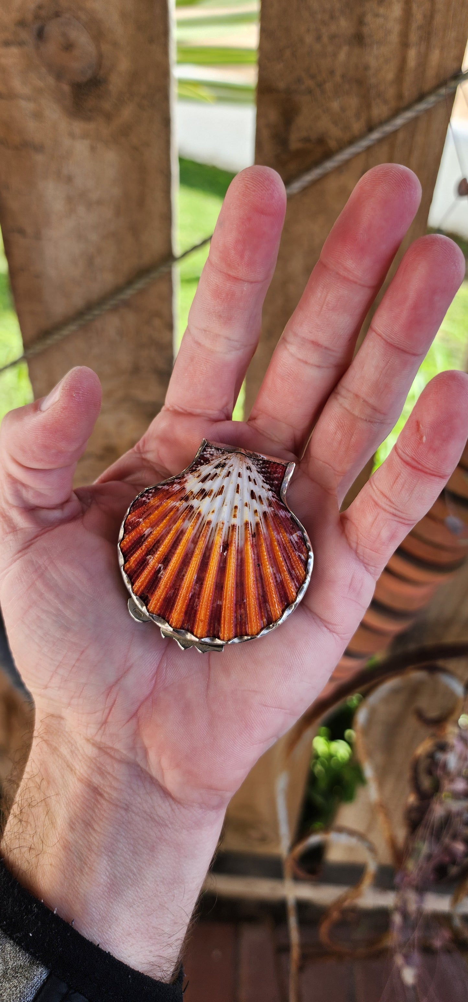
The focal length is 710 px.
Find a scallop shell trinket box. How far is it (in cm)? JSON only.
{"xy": [216, 550], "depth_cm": 19.3}
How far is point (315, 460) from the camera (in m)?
0.196
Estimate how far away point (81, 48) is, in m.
0.177
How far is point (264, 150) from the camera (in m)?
0.190
